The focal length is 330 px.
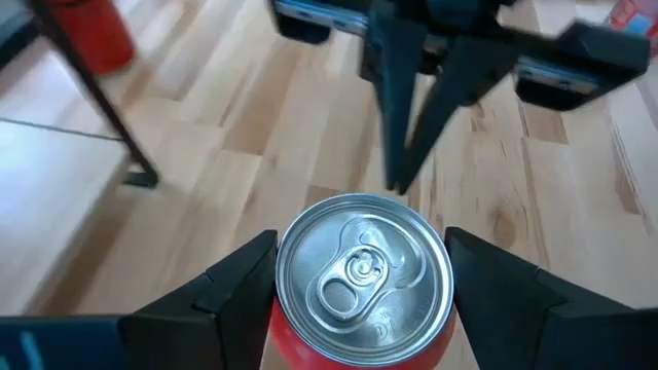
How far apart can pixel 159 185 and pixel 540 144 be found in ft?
1.083

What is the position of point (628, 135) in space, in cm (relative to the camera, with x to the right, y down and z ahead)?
(28.2, -5.0, 31.2)

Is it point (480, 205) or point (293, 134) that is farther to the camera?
point (293, 134)

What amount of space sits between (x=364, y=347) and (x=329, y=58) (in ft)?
1.049

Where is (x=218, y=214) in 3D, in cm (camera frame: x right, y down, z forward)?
(-8.5, 2.0, 25.0)

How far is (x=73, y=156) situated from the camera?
218 mm

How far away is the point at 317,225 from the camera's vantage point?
11.0cm

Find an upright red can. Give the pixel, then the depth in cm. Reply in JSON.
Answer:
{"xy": [362, 278], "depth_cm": 10.0}

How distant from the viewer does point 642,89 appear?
1.139 ft

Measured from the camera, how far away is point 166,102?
31.0 centimetres

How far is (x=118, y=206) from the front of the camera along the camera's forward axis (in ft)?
0.821

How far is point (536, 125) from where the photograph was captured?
313mm

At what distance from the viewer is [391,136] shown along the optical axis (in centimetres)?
16.1

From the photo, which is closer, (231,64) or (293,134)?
(293,134)

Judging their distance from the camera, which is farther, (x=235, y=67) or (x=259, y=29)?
(x=259, y=29)

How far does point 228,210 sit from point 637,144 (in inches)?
14.59

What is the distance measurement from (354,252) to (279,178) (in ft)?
0.575

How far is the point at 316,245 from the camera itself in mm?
107
